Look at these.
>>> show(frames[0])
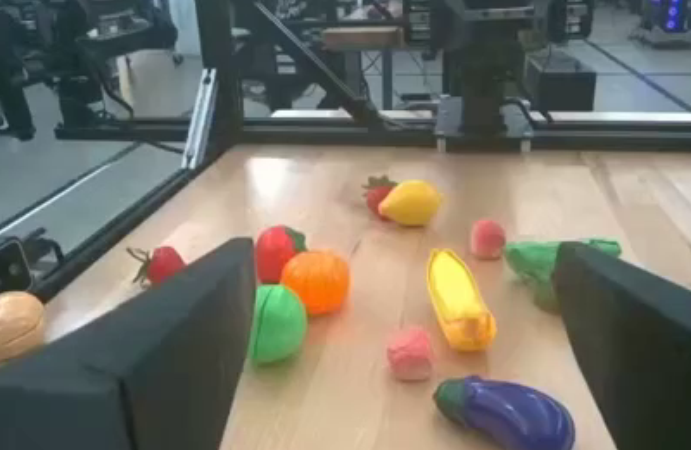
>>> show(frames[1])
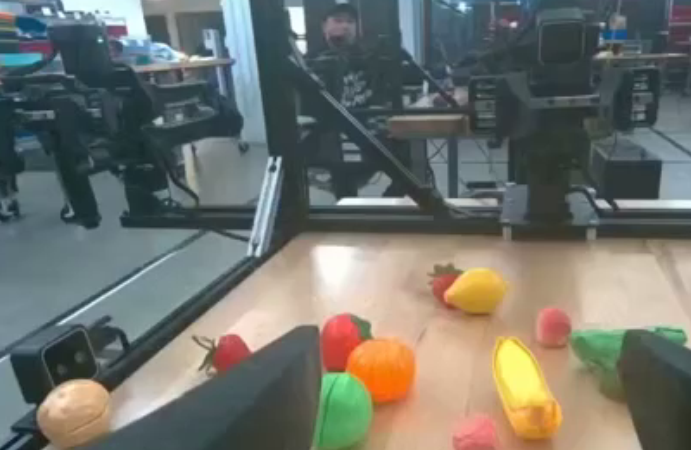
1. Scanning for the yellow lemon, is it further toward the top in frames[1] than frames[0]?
No
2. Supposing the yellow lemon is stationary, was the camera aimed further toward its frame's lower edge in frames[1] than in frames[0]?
No
